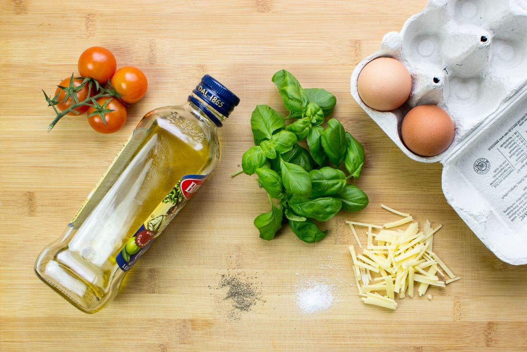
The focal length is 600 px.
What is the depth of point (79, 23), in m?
0.555
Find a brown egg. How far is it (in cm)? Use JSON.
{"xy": [427, 130], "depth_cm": 48.2}
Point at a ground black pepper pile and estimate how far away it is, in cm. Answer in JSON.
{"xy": [239, 294], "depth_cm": 54.9}
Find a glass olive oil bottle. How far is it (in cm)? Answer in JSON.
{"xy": [138, 197], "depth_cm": 51.4}
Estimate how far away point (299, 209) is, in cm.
51.4
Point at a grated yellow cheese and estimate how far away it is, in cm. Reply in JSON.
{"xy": [397, 261], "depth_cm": 53.1}
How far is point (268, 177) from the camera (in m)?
0.493
